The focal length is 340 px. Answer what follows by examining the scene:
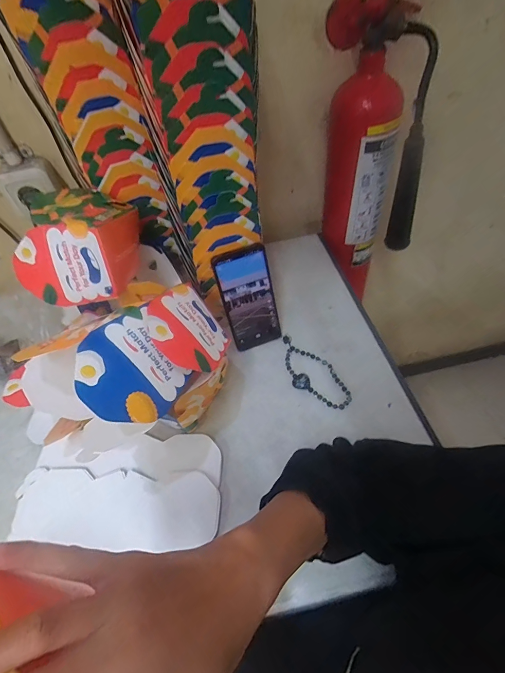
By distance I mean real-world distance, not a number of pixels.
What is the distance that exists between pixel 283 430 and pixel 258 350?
141mm

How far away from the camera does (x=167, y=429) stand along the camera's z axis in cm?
47.2

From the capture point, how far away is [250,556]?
0.204 metres

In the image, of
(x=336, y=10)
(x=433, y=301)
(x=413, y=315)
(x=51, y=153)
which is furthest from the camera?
(x=413, y=315)

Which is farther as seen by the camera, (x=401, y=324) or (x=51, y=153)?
(x=401, y=324)

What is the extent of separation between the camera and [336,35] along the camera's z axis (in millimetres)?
519

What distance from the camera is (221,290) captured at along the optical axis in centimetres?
49.1

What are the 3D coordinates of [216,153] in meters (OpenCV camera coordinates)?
(-0.040, -0.202, 0.379)

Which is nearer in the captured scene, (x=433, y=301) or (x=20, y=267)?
(x=20, y=267)

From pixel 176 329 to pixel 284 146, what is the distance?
0.495 metres

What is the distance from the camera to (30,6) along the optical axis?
320mm

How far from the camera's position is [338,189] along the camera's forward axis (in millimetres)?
663

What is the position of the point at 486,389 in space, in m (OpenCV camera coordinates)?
(0.998, 0.227, 1.460)

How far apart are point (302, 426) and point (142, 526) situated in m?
0.233

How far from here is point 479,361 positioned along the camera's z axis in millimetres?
1461

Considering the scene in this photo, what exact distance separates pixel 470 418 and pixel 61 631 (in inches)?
65.10

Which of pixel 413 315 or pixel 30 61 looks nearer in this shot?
pixel 30 61

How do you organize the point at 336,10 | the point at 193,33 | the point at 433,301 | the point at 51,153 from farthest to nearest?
1. the point at 433,301
2. the point at 51,153
3. the point at 336,10
4. the point at 193,33

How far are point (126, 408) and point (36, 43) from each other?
0.376 meters

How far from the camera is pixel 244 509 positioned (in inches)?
15.86

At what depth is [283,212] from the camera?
763 mm

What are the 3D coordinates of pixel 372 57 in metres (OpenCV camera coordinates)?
(0.173, -0.404, 0.495)

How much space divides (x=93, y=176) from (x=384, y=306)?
3.429 ft
